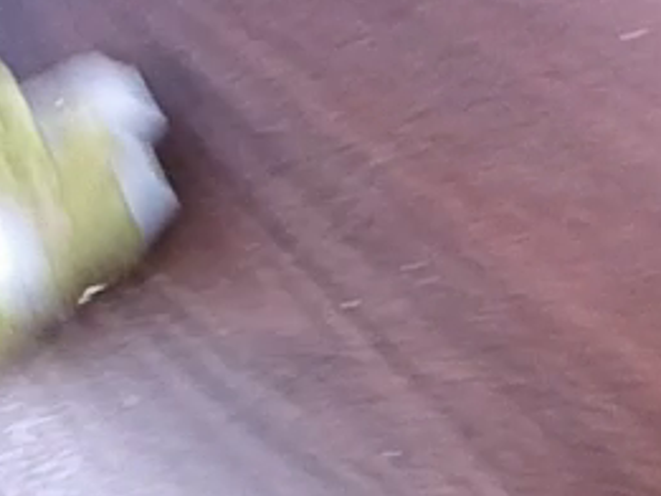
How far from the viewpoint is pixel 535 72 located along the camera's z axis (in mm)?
201

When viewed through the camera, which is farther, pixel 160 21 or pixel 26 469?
pixel 160 21

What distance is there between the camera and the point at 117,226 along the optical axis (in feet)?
0.692

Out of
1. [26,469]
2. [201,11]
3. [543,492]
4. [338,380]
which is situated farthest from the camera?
[201,11]

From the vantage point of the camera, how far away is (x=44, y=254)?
196 millimetres

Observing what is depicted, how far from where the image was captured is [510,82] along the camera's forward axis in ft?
0.663

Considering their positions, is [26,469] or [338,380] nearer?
[338,380]

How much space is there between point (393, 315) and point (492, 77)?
63 mm

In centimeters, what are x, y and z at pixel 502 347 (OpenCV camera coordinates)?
(3.7, 2.2, 18.3)

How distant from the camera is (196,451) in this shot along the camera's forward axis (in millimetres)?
204

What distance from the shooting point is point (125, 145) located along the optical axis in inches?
8.34

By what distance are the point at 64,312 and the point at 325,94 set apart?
0.093 metres

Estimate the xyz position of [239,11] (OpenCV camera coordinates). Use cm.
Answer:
(-2.7, -6.8, 24.2)

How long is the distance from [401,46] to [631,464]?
0.118 m

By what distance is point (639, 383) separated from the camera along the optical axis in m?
0.170

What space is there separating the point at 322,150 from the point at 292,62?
0.030m

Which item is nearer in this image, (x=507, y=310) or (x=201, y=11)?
(x=507, y=310)

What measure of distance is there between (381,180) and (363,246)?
0.055ft

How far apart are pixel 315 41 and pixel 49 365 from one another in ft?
0.375

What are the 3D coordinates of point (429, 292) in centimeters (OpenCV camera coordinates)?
(2.2, 1.0, 19.4)

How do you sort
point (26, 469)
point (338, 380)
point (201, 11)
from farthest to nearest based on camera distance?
point (201, 11) > point (26, 469) > point (338, 380)

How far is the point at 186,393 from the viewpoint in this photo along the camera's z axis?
0.210m

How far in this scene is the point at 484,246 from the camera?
0.630 feet
